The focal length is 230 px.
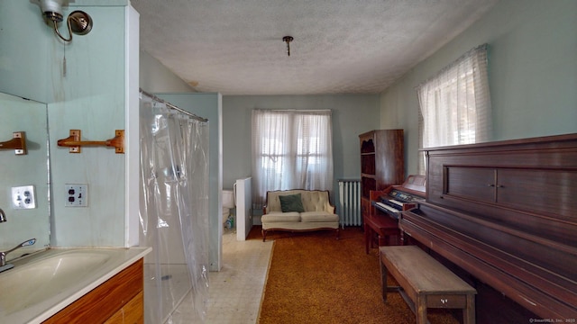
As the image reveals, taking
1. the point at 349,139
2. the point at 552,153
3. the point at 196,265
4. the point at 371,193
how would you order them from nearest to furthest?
the point at 552,153 < the point at 196,265 < the point at 371,193 < the point at 349,139

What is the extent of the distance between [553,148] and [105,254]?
6.80 feet

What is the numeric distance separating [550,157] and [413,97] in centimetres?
233

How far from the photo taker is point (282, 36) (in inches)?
88.4

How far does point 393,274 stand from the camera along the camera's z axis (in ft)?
5.76

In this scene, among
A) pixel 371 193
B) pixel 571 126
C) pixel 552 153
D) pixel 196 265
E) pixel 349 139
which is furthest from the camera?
pixel 349 139

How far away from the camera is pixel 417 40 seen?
92.4 inches

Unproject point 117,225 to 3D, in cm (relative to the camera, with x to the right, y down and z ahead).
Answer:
(-86, 32, 117)

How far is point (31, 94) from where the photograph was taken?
1119mm

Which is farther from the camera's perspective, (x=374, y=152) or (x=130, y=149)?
(x=374, y=152)

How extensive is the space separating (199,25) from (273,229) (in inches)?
112

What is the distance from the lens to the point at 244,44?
2.40 m

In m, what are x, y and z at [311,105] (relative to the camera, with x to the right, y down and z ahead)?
(0.43, -1.05, 4.31)

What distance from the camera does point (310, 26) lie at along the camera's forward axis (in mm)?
2088

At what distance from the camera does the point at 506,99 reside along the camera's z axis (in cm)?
175

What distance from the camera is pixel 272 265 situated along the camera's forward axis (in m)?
2.76

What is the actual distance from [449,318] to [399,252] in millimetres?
576

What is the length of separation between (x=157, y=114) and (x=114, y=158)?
630 millimetres

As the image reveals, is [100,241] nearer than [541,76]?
Yes

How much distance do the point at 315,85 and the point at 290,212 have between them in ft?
6.91

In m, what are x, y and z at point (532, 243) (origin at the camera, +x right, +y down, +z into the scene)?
(1.12, 0.38, 1.07)

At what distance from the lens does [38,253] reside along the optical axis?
3.62 ft

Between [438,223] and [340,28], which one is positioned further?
[340,28]
